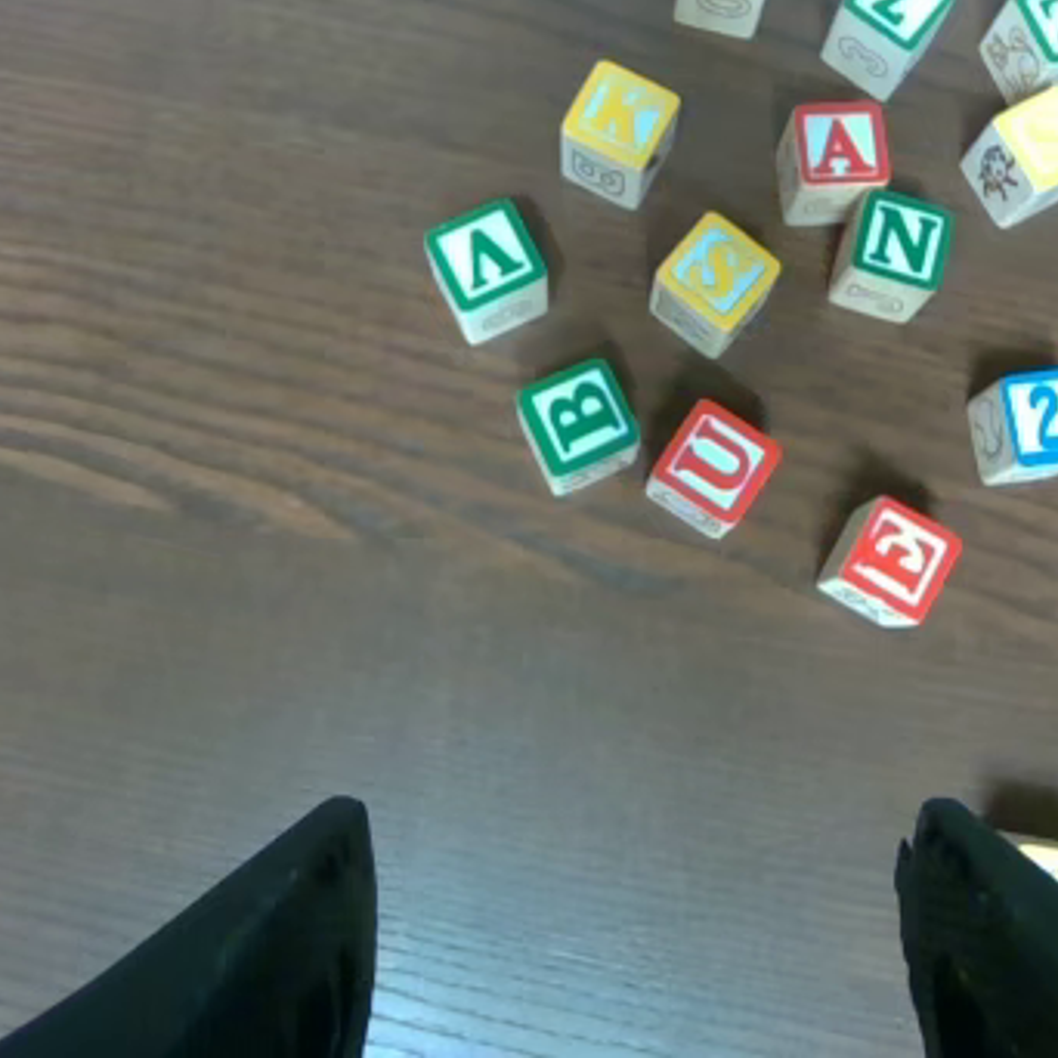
[request] Imagine wiping the image blank with a sideways stroke beginning at the right border. Does the red-edged block at (716,468) vanish ahead of the centre point?
[reply] Yes.
[request] If the yellow-faced cube at (722,270) were shoved to the left across the picture, would it head toward the middle or the edge?
[reply] The middle.
[request] Pulling the red-edged block at (716,468) toward the side edge of the photo it's farthest from: left or right?
[reply] Left.
